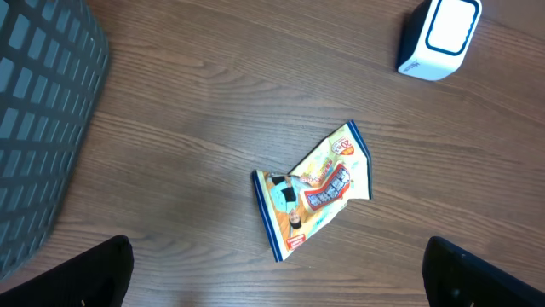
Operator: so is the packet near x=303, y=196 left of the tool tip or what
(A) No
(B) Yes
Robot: A
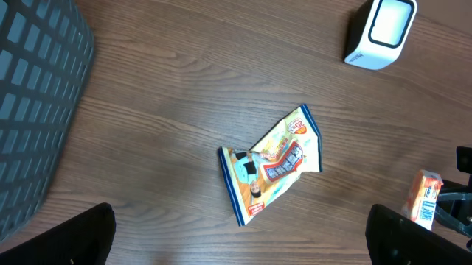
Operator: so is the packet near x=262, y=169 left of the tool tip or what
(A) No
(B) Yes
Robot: A
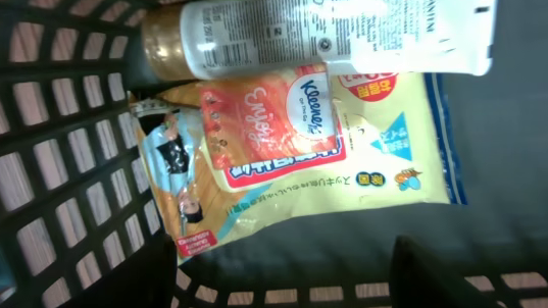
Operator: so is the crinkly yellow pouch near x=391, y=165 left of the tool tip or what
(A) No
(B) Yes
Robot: A
